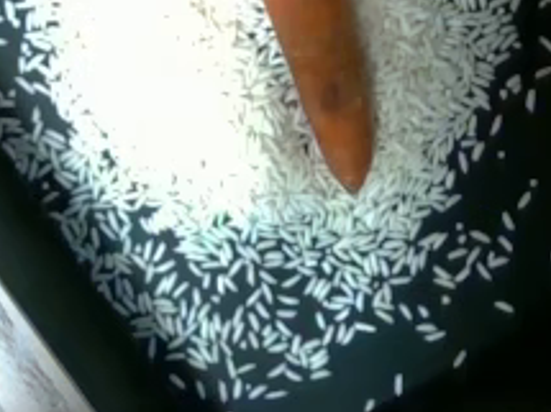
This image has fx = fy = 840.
Distance of the spot at pixel (185,129) from the lens? (Unit: inches) Roughly is fine. Answer: Somewhere near 10 inches.
Distance of the spot at pixel (342,195) from the lens? (Unit: inches) Roughly is fine. Answer: Somewhere near 10 inches.
Distance of the spot at pixel (237,14) from the lens? (Unit: inches) Roughly is fine. Answer: Somewhere near 9 inches.
